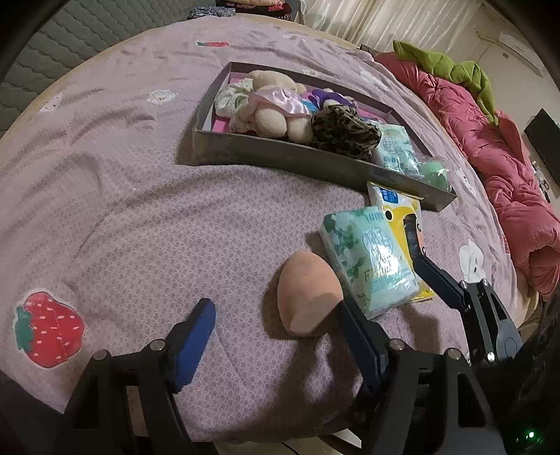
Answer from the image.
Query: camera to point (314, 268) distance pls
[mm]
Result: 121 millimeters
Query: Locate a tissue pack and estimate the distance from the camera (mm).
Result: (371, 263), 129 millimeters
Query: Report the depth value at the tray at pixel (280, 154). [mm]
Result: 151 millimeters
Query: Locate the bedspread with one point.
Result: (140, 217)
